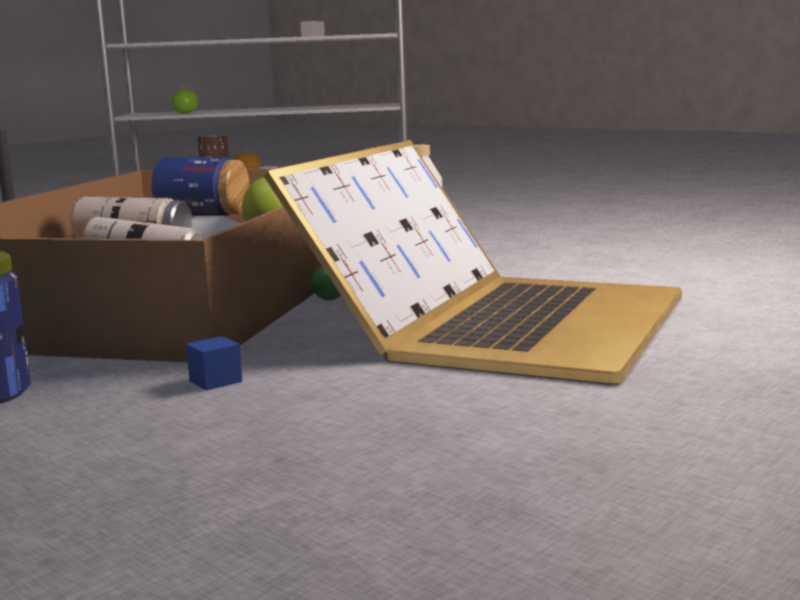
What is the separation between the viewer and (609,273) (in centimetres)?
125.9

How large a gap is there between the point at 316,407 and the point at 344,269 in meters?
0.176

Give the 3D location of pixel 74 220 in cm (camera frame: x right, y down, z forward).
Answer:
(-43.0, -10.5, 129.1)

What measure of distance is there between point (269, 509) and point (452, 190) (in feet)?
5.060

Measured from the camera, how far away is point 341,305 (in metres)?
1.146

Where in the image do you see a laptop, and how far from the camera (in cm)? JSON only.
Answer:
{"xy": [451, 280], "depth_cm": 110.1}

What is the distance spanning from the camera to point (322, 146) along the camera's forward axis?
3.359m

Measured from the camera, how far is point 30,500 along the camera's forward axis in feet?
2.142

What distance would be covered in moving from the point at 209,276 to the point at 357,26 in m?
3.729

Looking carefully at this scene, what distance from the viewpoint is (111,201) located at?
4.234 ft

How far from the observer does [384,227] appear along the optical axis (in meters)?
1.045

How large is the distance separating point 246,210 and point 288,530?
73.4 centimetres

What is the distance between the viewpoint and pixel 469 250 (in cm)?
118.1

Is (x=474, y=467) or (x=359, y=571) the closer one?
(x=359, y=571)

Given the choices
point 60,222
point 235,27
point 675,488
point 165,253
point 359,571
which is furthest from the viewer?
point 235,27

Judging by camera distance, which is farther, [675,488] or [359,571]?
[675,488]

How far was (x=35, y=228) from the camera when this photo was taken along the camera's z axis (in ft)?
4.283

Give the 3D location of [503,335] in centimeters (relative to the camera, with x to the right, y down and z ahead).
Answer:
(10.1, 3.5, 95.0)
